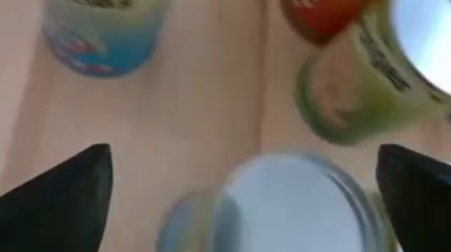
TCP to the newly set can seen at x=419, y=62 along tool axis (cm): 9.0
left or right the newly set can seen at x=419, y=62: right
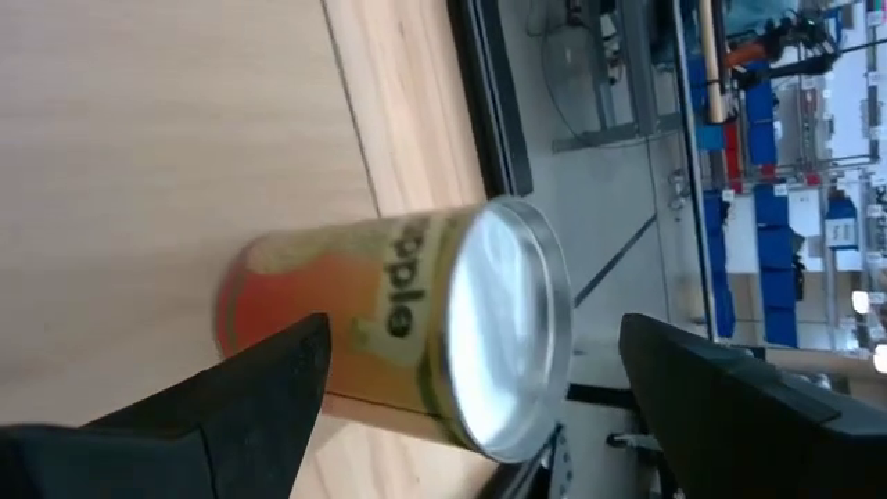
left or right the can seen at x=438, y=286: left
